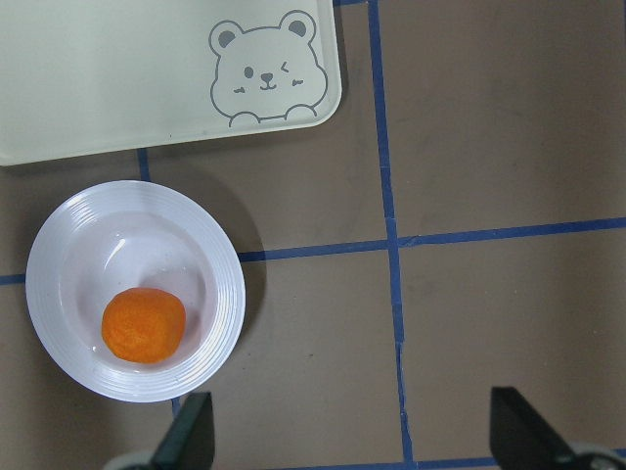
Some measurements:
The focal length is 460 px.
tool tip to the orange = 30.5 centimetres
offset from gripper axis to the round plate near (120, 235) = 21.0 centimetres left / 2.4 centimetres up
planar fingertip move to the tray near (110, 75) = 21.7 centimetres left / 18.3 centimetres up
remaining stroke from the gripper tips to the tray = 31.4 centimetres
